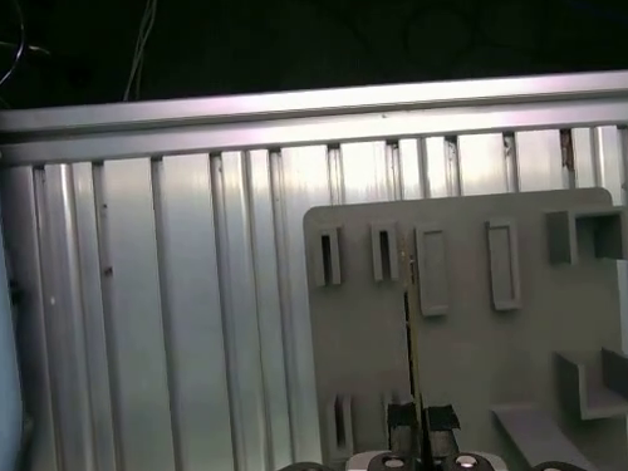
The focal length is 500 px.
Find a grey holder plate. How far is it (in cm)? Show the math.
Location: (530, 343)
Edges: (316, 352), (619, 332)
Apparent span = sqrt((619 - 316)^2 + (352 - 332)^2) = 304 px
True span: about 20.4 cm
Distance from the camera = focal length * true span / apparent span = 500 * 20.4 / 304 = 33.6 cm
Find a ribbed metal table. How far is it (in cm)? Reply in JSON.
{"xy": [178, 343], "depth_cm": 33.5}
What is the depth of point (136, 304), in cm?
33.4
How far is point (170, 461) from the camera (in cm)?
33.6
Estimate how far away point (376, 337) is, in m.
0.33
